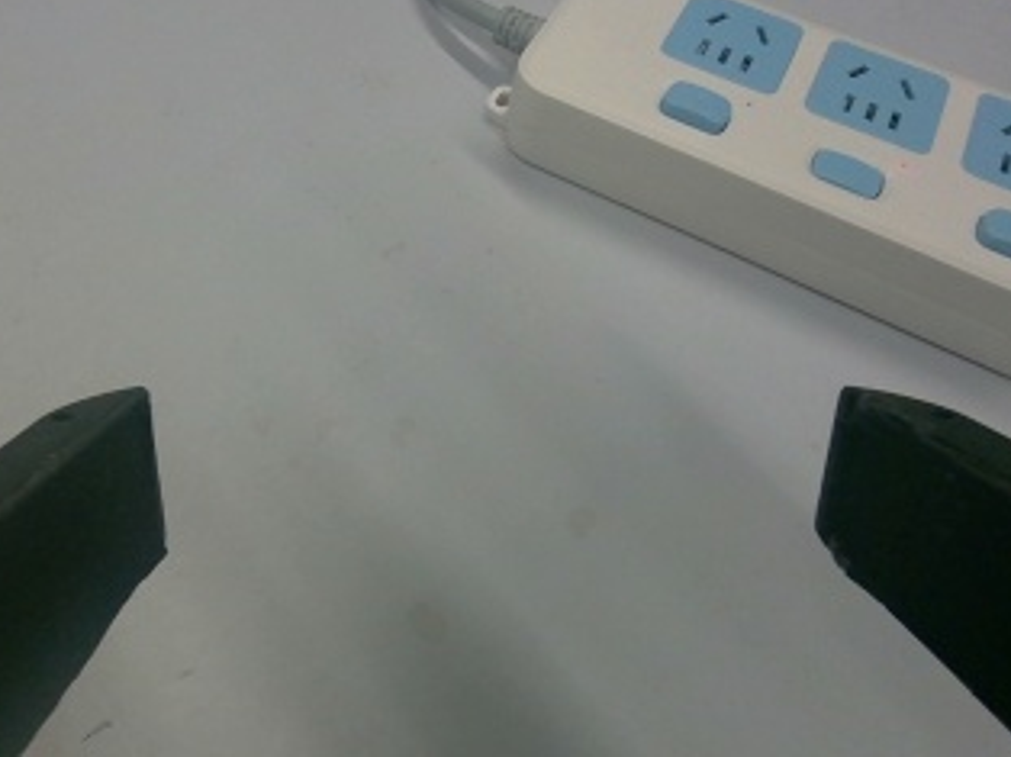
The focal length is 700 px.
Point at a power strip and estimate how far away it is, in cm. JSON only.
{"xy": [896, 185], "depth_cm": 17.8}
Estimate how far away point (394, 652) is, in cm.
14.9
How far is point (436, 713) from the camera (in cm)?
14.4
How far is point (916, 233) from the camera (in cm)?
17.2
